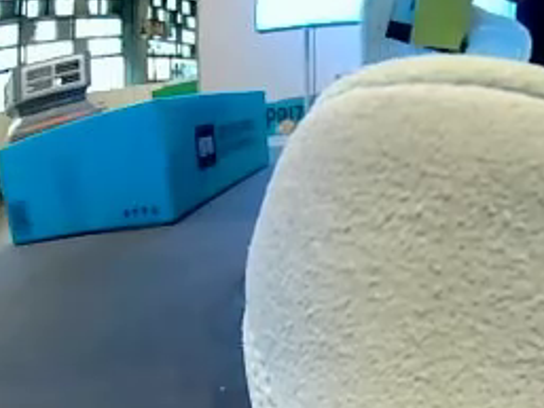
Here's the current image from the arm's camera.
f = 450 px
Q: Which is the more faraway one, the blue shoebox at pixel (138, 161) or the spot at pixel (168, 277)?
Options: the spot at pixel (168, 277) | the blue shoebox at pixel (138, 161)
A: the blue shoebox at pixel (138, 161)
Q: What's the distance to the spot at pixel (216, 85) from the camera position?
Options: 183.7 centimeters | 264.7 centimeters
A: 264.7 centimeters
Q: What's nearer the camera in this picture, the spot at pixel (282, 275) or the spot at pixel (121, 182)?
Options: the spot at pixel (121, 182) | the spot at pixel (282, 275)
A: the spot at pixel (282, 275)
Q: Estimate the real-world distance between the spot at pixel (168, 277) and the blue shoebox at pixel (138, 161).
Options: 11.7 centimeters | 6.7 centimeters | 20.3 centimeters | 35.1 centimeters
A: 20.3 centimeters
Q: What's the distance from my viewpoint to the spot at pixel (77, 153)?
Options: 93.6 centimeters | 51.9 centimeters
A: 51.9 centimeters
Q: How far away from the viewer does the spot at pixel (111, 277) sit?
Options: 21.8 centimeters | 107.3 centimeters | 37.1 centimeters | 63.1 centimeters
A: 37.1 centimeters
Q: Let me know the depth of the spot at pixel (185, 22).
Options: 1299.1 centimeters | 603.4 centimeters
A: 603.4 centimeters
